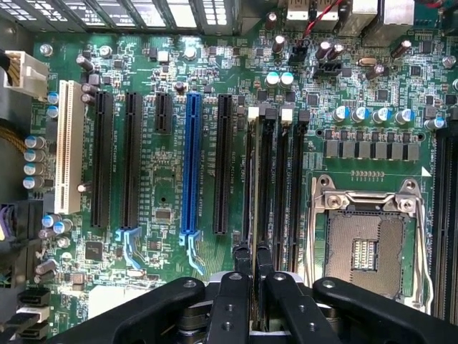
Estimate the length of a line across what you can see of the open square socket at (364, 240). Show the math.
Real span ≈ 7.5 cm
Endpoints: (306, 239), (425, 243)
Span in pixels = √((425 - 306)² + (243 - 239)²) = 119 px
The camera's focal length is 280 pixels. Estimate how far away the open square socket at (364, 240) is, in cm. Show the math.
Distance = focal length · real span / span in pixels = 280 · 7.5 / 119 = 17.6 cm
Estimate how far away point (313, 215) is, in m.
0.183
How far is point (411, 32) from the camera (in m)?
0.184
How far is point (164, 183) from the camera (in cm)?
19.1
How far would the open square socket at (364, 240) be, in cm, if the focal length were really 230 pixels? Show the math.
Distance = focal length · real span / span in pixels = 230 · 7.5 / 119 = 14.5 cm
